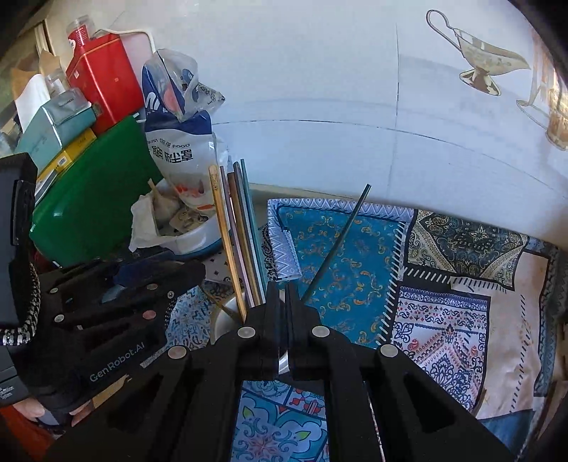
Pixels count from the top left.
Can you tell me whether point (143,211) or point (425,134) is closer to the camera?
Answer: point (425,134)
Can you tell me whether the cup @ (224,320) or point (197,173) is closer to the camera?
Answer: the cup @ (224,320)
Can you tell me whether point (191,192) or point (365,95) is closer to the camera?
Answer: point (365,95)
